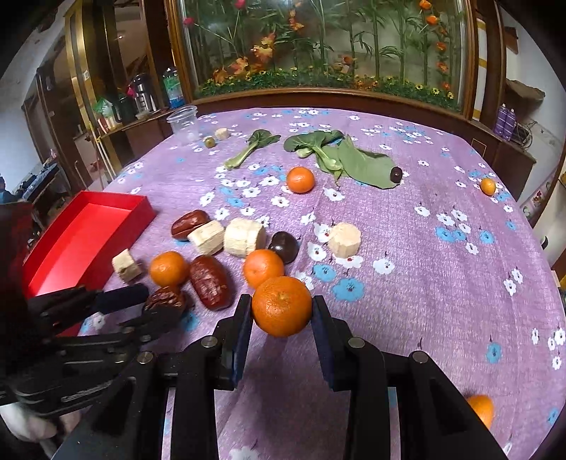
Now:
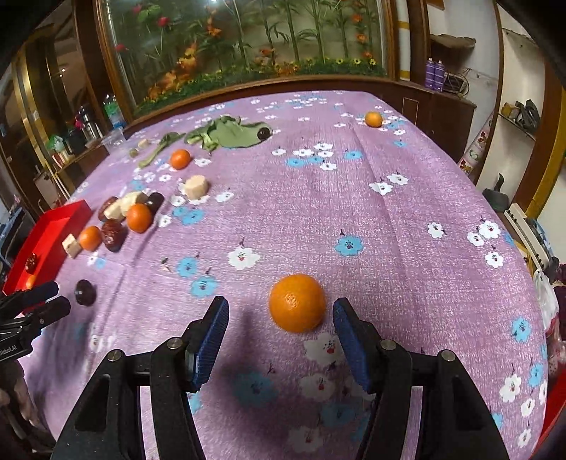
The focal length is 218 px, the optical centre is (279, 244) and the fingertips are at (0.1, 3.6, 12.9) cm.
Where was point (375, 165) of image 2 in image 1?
[502, 255]
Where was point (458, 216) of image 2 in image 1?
[546, 320]
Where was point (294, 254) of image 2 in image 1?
[463, 362]
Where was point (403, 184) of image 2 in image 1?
[520, 283]
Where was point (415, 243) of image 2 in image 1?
[525, 350]
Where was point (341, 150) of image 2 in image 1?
[475, 226]
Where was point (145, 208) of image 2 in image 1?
[278, 260]
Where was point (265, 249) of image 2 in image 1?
[440, 355]
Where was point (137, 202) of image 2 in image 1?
[259, 242]
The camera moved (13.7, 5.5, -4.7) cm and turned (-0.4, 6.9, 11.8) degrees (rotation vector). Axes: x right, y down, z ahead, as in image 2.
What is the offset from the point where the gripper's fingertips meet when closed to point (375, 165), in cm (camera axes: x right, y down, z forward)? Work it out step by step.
Match in image 1: (502, 255)
Lens distortion: too large to triangulate
Depth ≈ 24.0 cm
Right of the camera ≈ 12.0 cm
Down from the camera ≈ -9.8 cm
Offset = (right, down, depth) - fingertips = (12.0, -9.8, 24.0) - (0.1, 3.6, 12.9) = (11.9, -13.4, 11.1) cm
Between the fingers? no
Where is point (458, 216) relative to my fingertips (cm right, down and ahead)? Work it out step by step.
Match in image 1: (546, 320)
Lens distortion: too large to triangulate
Depth ≈ 16.9 cm
Right of the camera ≈ 18.7 cm
Down from the camera ≈ -2.9 cm
Offset = (right, down, depth) - fingertips = (18.7, -2.9, 16.9) - (0.1, 3.6, 12.9) = (18.6, -6.5, 4.0) cm
Between the fingers? no
